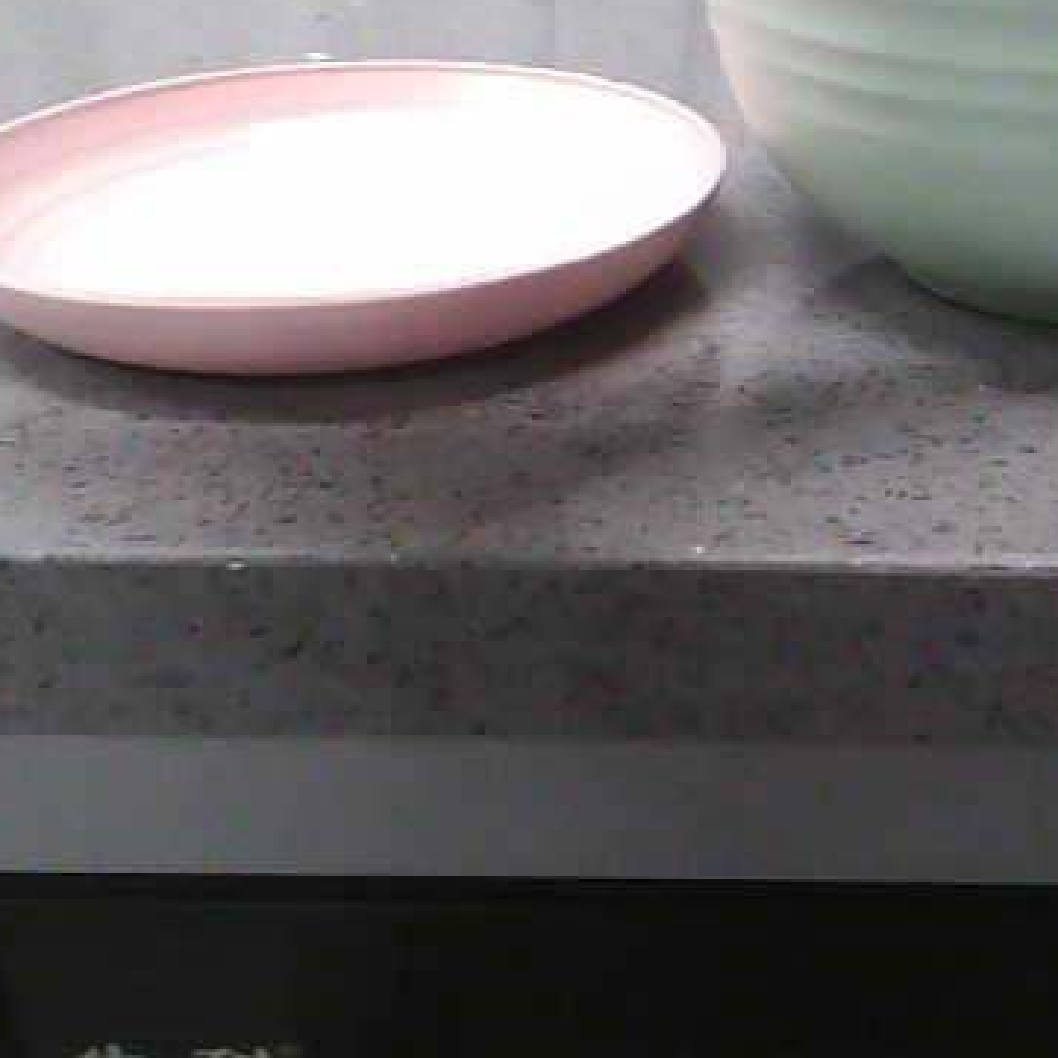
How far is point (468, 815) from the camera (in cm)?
29.8
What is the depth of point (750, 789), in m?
0.29
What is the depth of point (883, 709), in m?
0.26
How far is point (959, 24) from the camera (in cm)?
26.9
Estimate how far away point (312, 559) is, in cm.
25.3
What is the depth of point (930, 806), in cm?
29.5
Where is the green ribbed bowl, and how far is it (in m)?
(1050, 74), 0.267 m
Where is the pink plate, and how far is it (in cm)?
(124, 221), 40.0 cm
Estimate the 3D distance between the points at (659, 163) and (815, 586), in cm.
19.3
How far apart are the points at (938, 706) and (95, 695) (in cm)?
15.4
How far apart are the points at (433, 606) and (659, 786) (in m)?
0.07
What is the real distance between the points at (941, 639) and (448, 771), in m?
0.11
